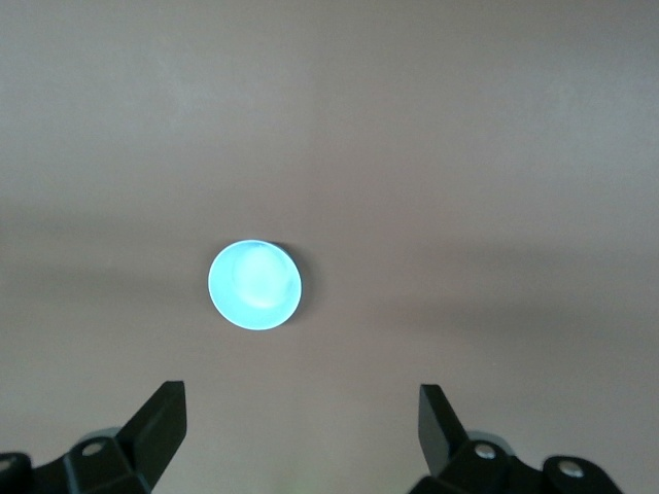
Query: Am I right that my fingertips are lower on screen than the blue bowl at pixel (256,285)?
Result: yes
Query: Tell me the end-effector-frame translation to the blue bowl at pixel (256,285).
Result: left by 88 millimetres / down by 35 millimetres / forward by 381 millimetres
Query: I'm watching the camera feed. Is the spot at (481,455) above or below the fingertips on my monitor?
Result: below
